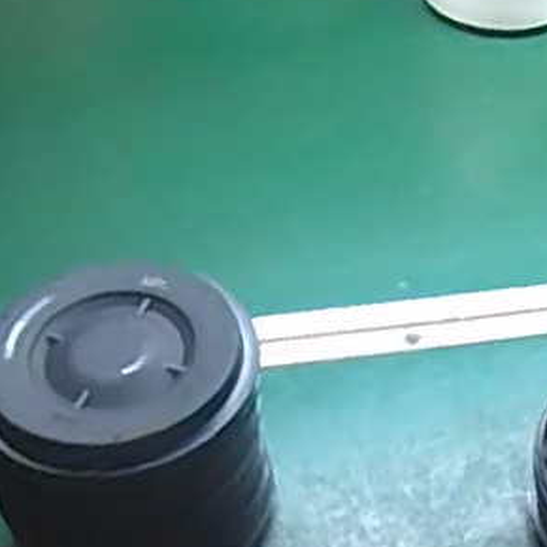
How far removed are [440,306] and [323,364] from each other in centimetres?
9.0

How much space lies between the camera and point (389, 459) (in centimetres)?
65.4

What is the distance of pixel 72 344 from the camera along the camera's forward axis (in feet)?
1.83

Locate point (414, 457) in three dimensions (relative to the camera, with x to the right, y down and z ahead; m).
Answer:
(0.085, 0.112, 0.652)

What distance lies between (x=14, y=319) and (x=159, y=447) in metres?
0.11

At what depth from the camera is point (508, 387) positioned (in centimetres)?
68.2

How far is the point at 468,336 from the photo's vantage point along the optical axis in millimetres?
714

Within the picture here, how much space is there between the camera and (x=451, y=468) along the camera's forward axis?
0.64m

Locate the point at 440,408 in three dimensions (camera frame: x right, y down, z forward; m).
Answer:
(0.105, 0.085, 0.677)

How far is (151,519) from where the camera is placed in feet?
1.89

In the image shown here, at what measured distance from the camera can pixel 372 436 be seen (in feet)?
2.19

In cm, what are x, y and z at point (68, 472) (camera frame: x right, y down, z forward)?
(-9.3, 9.2, 51.5)

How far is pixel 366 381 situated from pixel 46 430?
0.779ft

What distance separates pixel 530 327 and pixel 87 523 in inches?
12.36

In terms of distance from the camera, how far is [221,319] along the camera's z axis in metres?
0.56

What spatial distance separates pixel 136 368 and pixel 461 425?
0.722 ft

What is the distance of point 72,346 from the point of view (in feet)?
1.83
